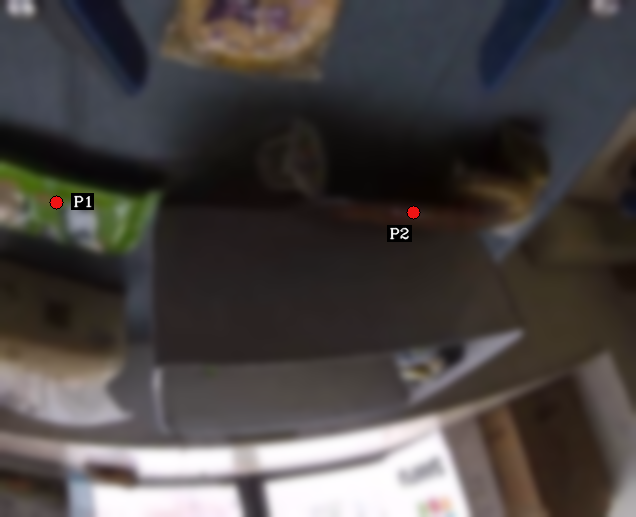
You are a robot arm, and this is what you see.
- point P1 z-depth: 22 centimeters.
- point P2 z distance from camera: 26 centimeters.
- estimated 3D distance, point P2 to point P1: 24 centimeters.
